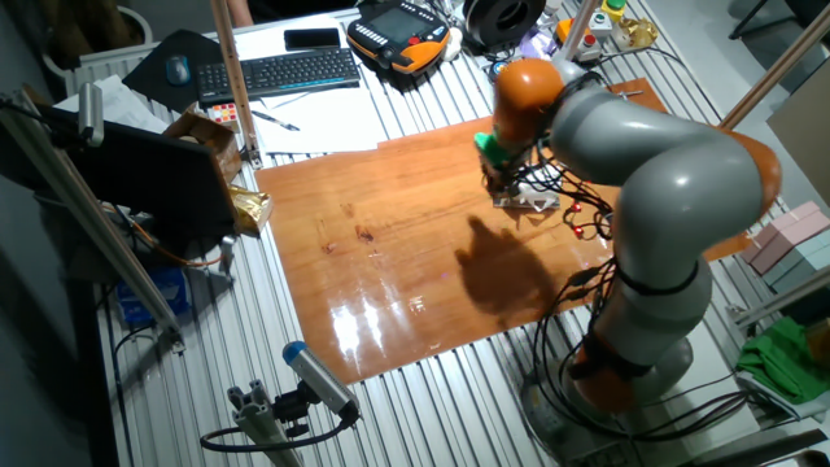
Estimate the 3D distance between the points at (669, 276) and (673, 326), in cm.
12.3
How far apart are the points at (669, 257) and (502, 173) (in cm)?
55.9
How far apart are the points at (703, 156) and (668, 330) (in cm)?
27.2
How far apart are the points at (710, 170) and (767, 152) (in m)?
0.10
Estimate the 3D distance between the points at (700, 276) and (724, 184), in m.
0.16
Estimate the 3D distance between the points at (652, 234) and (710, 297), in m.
0.20
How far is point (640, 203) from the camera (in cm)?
71.5
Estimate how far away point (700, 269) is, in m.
0.80
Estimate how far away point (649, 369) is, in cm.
90.7
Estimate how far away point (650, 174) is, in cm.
72.2
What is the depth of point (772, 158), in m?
0.73
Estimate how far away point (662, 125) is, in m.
0.81
